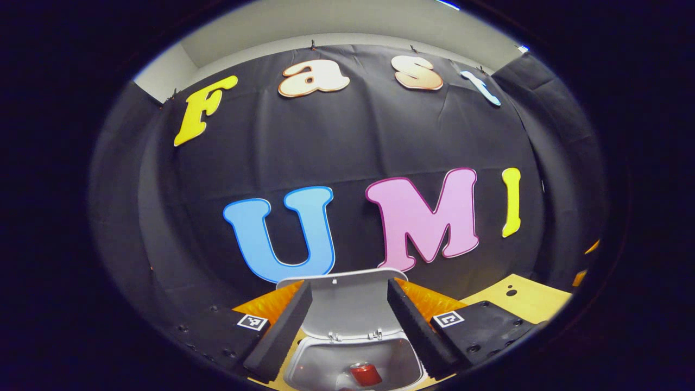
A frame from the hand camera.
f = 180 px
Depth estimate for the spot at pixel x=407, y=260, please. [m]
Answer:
0.46
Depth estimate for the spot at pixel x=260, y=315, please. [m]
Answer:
0.07
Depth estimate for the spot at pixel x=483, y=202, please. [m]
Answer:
0.45
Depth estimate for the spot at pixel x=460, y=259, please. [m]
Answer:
0.46
